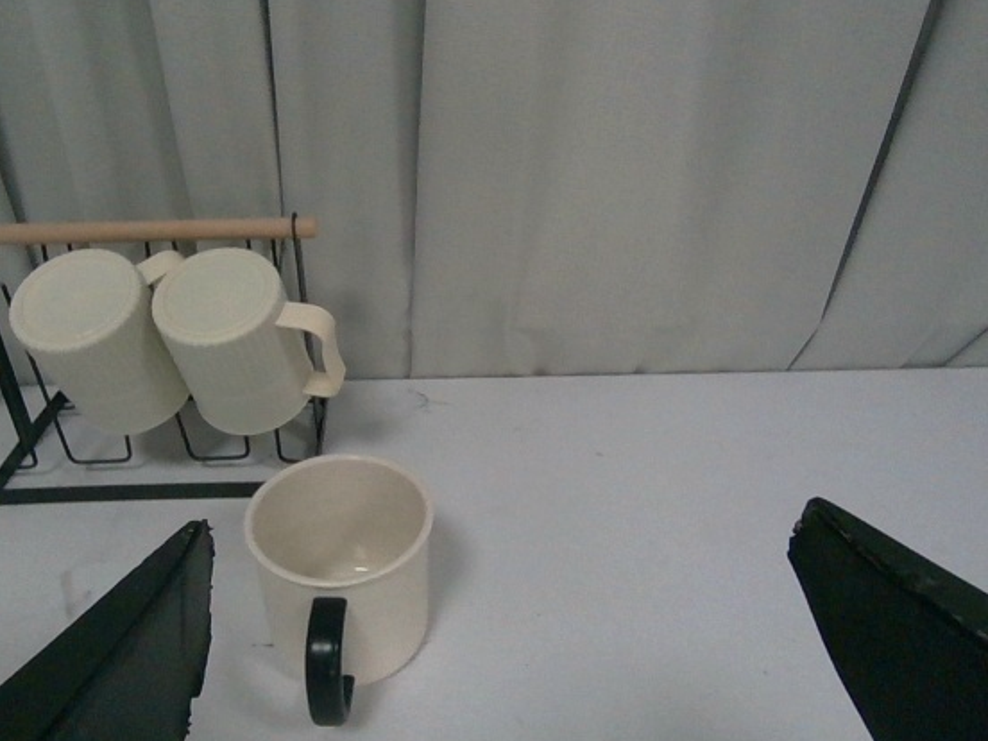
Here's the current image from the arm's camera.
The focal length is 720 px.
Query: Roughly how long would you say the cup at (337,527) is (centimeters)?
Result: 11.9
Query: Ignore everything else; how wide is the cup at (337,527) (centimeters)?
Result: 8.2
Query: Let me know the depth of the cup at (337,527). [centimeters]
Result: 42.3
